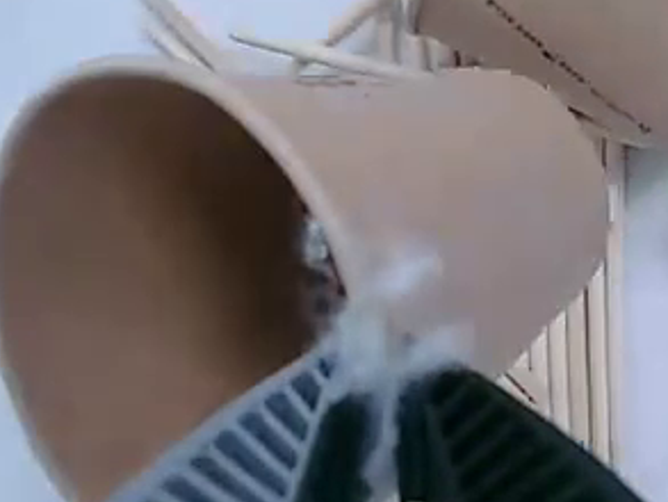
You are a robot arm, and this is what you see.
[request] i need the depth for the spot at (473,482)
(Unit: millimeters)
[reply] Close to 110 millimeters.
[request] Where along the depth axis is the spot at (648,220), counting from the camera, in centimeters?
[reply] 29.0 centimeters.
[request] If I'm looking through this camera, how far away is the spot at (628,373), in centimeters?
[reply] I'd estimate 29.5 centimeters.
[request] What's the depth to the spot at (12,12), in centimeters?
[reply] Approximately 37.9 centimeters.
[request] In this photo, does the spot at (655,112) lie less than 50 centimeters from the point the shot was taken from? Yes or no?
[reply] yes
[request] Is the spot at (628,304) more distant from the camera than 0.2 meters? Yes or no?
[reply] yes
